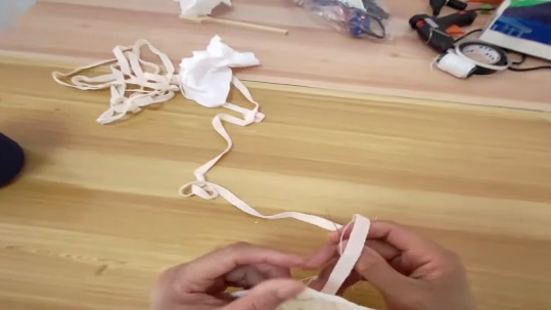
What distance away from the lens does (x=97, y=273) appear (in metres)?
0.297

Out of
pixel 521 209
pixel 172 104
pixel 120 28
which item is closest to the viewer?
pixel 521 209

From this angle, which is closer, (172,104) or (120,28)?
(172,104)

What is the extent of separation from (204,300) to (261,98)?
13.11 inches

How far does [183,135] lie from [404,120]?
0.903 feet

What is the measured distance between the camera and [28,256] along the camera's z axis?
1.019 feet

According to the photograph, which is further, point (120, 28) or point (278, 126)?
point (120, 28)

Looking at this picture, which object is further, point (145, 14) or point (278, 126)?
point (145, 14)

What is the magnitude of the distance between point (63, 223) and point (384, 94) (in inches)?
16.84

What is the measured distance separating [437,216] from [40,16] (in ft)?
2.274

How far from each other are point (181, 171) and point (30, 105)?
0.244 metres

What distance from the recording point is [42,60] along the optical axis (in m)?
0.477

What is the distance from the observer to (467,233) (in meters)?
0.311

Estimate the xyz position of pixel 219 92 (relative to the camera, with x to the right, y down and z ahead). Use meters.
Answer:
(-0.069, -0.102, 0.421)

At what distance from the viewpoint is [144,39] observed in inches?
20.04

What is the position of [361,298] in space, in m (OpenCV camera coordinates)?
(0.063, 0.138, 0.219)

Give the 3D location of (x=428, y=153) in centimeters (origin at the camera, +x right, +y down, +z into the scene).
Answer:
(18.8, -0.1, 38.4)

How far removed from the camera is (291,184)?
357 millimetres

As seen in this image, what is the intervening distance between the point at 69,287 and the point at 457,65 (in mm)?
579

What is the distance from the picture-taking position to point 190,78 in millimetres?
427

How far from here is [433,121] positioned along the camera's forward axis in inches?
16.41

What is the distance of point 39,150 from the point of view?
1.252 ft

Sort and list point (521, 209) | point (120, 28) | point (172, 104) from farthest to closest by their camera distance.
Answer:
point (120, 28), point (172, 104), point (521, 209)
